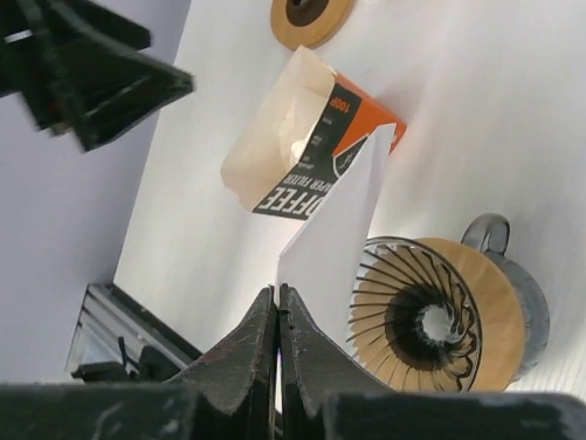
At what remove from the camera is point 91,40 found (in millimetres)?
244

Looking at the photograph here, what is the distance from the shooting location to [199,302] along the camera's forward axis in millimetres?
613

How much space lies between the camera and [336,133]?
38.7 centimetres

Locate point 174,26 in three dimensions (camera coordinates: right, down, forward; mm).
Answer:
(-203, -332, 790)

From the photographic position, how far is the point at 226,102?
2.079 ft

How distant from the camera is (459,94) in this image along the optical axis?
42.6 cm

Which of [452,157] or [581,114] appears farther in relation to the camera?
[452,157]

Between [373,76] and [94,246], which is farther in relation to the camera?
[94,246]

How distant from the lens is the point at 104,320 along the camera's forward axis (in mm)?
751

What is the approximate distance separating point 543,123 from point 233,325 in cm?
39.9

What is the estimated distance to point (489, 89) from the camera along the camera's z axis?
1.339ft

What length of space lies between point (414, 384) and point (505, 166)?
0.206 metres

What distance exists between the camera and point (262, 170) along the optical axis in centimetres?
40.4

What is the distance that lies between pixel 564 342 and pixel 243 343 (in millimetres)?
337

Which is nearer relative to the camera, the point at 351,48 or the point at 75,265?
the point at 351,48

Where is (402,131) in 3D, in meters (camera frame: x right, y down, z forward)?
(0.108, -0.086, 0.453)

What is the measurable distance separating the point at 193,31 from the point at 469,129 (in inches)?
18.73

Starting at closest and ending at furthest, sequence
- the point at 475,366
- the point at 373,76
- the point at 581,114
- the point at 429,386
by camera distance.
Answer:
the point at 475,366 < the point at 429,386 < the point at 581,114 < the point at 373,76

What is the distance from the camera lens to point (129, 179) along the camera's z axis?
0.809 metres

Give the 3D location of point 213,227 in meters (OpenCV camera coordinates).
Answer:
(-0.107, 0.011, 0.617)

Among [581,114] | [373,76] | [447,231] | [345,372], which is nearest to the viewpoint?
[345,372]

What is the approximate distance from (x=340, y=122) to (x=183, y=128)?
377 millimetres

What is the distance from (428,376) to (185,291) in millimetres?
418
